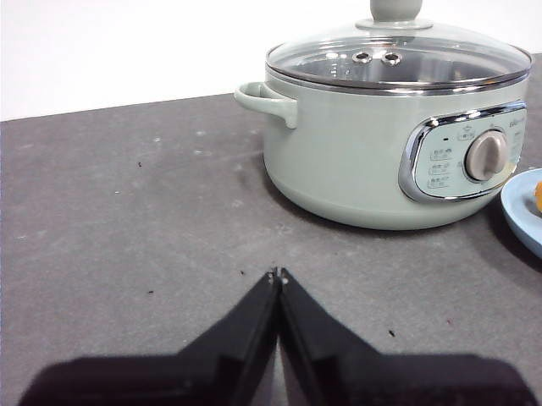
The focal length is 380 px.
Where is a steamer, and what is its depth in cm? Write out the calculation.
Location: (365, 144)
Edges: (234, 93), (524, 131)
Apparent size = √((524 − 234)² + (131 − 93)²) = 292 px
Physical size ≈ 23.8 cm
Depth = focal length × physical size ÷ apparent size = 380 × 23.8 ÷ 292 = 31.0 cm
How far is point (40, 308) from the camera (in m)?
0.290
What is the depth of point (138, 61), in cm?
70.4
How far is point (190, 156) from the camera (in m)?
0.515
